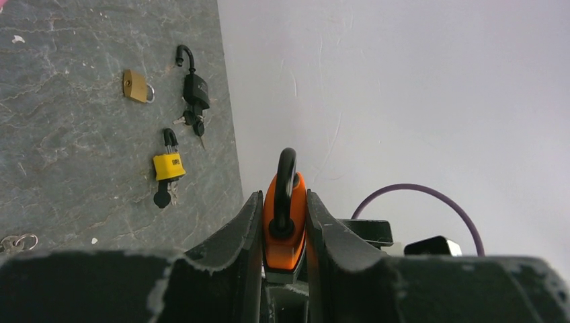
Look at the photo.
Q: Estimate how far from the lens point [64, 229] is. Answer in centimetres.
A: 27.9
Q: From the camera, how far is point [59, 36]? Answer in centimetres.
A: 29.3
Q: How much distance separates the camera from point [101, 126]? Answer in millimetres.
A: 334
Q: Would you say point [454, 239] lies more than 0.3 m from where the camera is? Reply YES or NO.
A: YES
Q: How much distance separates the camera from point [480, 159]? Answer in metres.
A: 0.711
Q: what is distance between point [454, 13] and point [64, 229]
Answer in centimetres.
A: 83.0
